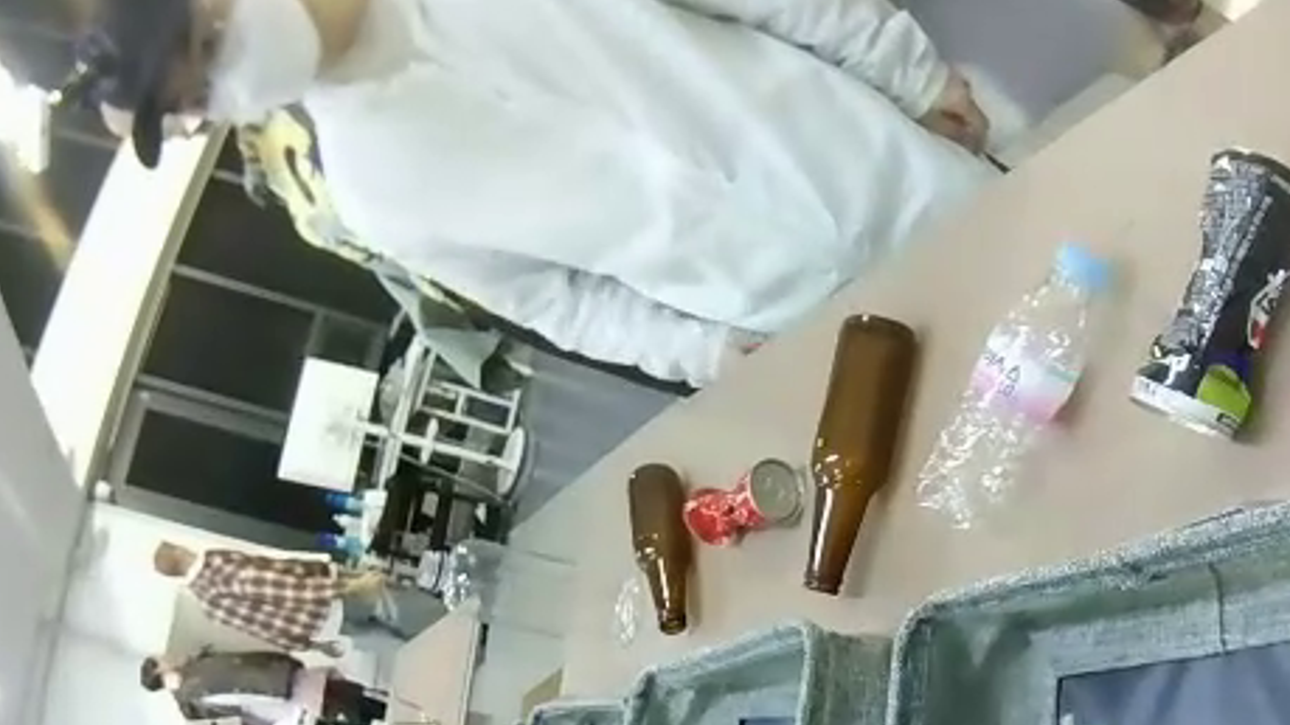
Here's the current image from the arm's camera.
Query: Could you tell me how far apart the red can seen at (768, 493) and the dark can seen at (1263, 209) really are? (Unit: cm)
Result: 46.4
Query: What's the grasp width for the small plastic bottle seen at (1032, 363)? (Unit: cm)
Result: 5.1
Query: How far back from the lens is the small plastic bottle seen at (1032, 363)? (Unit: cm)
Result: 52.5
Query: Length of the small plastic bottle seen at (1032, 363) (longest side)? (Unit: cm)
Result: 17.0
